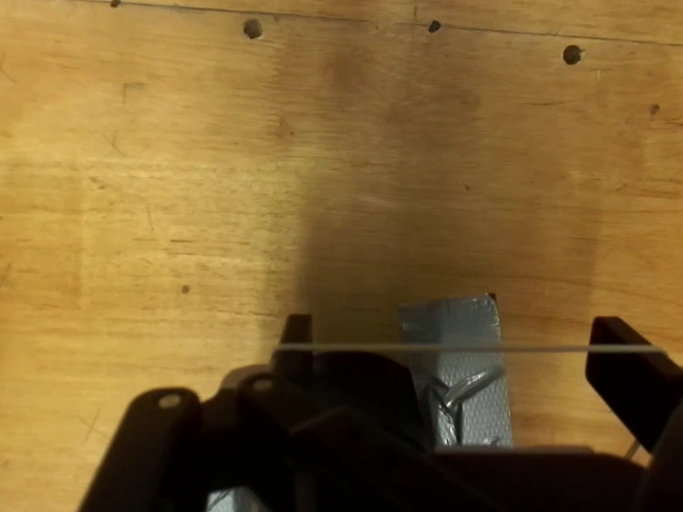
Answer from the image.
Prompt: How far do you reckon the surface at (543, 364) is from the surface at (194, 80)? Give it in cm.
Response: 22.4 cm

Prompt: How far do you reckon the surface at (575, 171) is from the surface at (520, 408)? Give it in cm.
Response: 12.2 cm

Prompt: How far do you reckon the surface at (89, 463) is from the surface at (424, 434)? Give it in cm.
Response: 17.1 cm

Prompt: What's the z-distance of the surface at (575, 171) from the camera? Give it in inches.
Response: 10.1 in

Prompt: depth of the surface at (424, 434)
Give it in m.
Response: 0.256 m

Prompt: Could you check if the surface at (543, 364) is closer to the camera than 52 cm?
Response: yep

